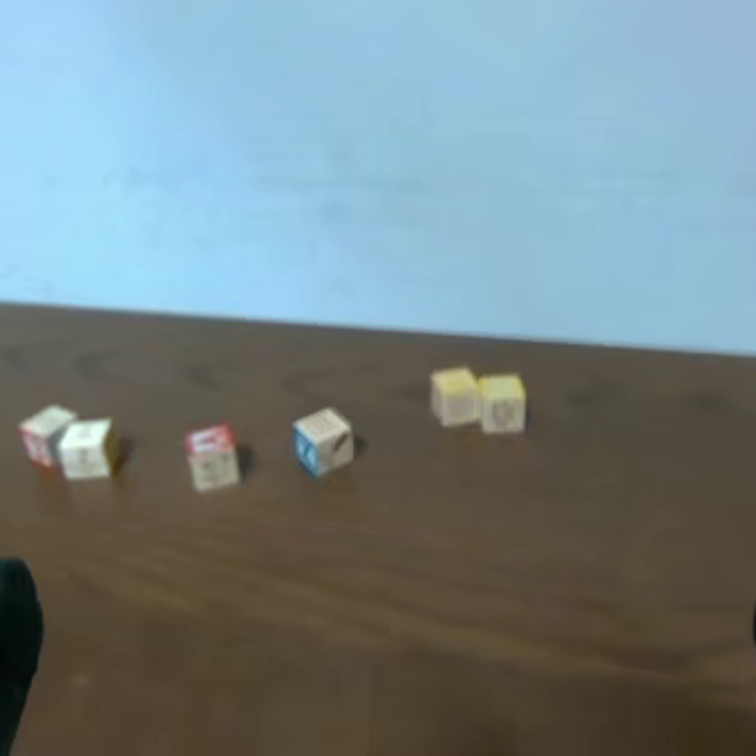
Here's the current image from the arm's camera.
- Would the test x < width / 2 evaluate to true for the red-faced cube at (213,441)?
= yes
- To drag the red-faced cube at (213,441) toward the centre of the photo, which way should it be pulled, left or right?
= right
